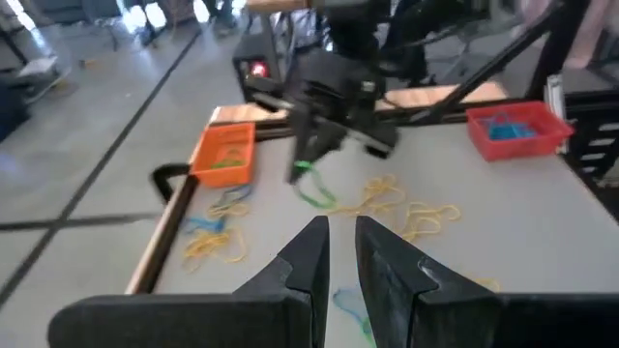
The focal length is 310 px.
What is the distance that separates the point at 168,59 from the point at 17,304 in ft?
9.864

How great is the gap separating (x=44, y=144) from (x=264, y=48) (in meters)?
2.036

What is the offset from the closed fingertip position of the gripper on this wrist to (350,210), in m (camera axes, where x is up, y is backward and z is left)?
(-0.040, -0.447, -0.057)

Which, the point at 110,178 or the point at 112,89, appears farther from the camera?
the point at 112,89

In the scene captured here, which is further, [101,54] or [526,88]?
[101,54]

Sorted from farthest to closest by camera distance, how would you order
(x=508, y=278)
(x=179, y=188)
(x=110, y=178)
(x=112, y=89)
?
1. (x=112, y=89)
2. (x=110, y=178)
3. (x=179, y=188)
4. (x=508, y=278)

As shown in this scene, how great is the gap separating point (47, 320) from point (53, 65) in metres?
3.393

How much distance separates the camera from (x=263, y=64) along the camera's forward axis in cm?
216.0

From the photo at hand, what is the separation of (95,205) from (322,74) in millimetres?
2123

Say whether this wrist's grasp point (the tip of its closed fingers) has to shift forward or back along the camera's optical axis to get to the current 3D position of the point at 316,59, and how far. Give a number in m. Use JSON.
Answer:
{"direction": "forward", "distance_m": 0.219}

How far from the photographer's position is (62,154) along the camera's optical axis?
95.56 inches

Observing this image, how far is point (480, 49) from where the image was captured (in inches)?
104.16

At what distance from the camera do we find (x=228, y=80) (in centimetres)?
306.5

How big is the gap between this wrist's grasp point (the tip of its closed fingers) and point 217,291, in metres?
0.421

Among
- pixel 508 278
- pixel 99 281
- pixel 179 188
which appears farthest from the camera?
pixel 99 281

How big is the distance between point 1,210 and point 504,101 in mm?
2796

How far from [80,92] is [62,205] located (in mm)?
1908

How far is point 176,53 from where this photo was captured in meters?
3.799

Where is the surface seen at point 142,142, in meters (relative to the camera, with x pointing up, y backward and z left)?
(0.264, -2.401, 1.310)

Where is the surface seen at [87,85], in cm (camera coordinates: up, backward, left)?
(100.1, -339.6, 246.6)

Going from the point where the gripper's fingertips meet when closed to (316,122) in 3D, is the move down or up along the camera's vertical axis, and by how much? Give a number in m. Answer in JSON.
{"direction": "up", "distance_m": 0.080}

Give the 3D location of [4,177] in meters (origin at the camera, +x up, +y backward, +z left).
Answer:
(-0.005, -2.284, 2.269)

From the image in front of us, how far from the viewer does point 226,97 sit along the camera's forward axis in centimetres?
282.0

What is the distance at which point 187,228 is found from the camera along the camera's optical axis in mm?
563

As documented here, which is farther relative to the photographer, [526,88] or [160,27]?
[160,27]

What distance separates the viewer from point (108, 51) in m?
4.119

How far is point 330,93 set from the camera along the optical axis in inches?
13.02
